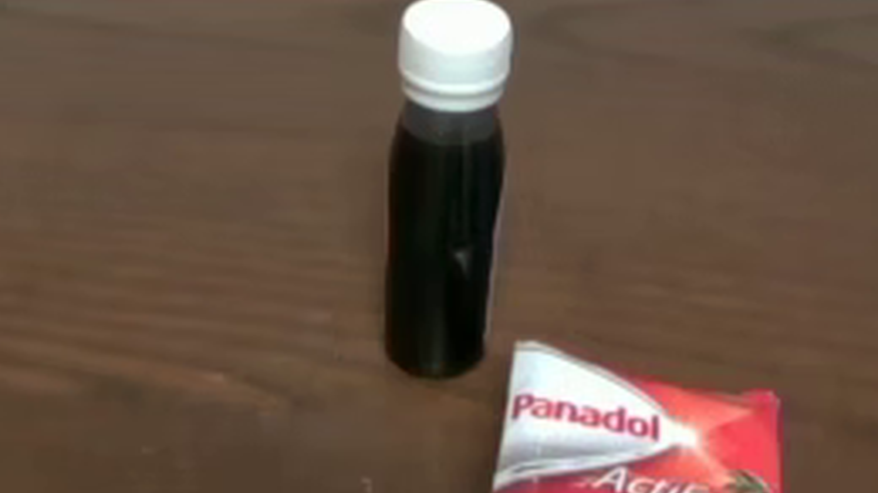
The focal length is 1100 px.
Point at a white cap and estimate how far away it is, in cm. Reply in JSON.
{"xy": [454, 32], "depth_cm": 28.7}
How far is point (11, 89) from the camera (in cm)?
47.7
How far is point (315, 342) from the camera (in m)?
0.347
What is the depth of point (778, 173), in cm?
42.5
